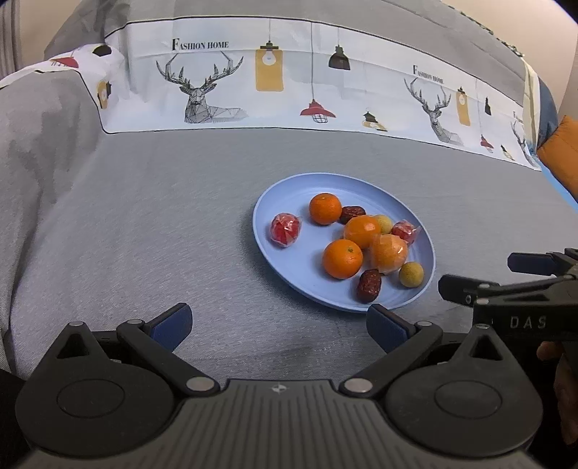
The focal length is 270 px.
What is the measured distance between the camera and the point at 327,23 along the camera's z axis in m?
0.479

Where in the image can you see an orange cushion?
[563, 152]

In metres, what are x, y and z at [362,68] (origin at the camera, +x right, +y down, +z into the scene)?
(0.201, -0.428, 0.539)

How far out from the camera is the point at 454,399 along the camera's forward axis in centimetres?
4.6

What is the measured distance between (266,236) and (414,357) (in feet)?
0.702

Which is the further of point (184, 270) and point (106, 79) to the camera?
point (106, 79)

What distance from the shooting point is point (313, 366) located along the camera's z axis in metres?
0.192

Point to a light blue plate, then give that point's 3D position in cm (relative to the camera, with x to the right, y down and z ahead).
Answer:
[289, 201], at (0.9, -4.7, 31.3)

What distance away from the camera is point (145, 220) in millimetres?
274

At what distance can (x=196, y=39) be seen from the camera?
0.445 metres

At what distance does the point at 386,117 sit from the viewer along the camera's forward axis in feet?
1.896

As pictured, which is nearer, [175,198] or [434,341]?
[434,341]

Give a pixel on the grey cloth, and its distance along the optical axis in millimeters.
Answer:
[144,235], 259 millimeters

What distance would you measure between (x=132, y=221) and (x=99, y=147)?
8.69 inches

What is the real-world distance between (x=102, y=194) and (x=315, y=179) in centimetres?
28.3

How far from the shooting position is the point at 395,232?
0.282 meters

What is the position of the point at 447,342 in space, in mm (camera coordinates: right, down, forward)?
(59, 36, 77)

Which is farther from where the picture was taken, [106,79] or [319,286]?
[106,79]

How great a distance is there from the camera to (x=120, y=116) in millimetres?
425

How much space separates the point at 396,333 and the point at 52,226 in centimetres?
36.1
